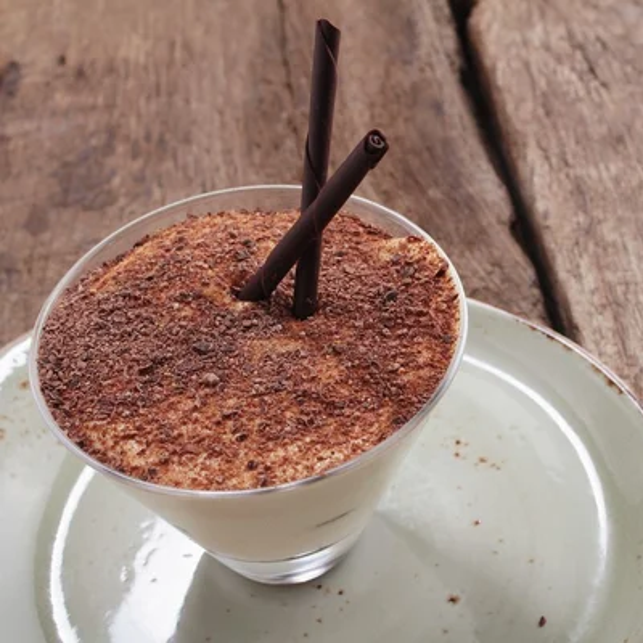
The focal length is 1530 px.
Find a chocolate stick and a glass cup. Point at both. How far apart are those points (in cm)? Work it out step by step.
Chocolate stick: at (317, 161), depth ≈ 35.3 cm
Glass cup: at (280, 510), depth ≈ 34.4 cm
Difference across the image ≈ 8.0 cm
Depth difference = 35.3 - 34.4 = 0.9 cm
Distance = √(difference across the image² + depth difference²) = √(8.0² + 0.9²) = 8.1 cm
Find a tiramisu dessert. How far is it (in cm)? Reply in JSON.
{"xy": [245, 356], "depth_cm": 35.4}
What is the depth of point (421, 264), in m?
0.38
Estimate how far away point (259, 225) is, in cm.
39.3
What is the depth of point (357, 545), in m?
0.40
